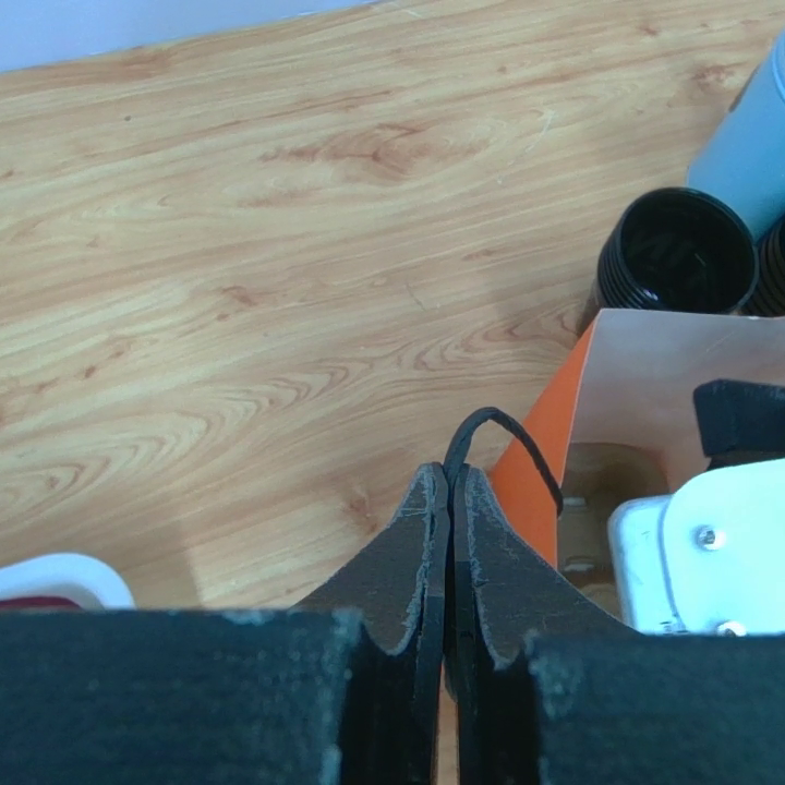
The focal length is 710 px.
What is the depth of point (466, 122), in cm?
58.6
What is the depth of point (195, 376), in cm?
49.3
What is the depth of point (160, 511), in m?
0.462
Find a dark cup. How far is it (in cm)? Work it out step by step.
Location: (679, 263)
Opposite edges: (599, 262), (752, 243)
Span in pixels = sqrt((752 - 599)^2 + (262 - 243)^2) = 154 px
Actual span: about 9.5 cm
Depth = focal length * actual span / span in pixels = 710 * 9.5 / 154 = 43.8 cm
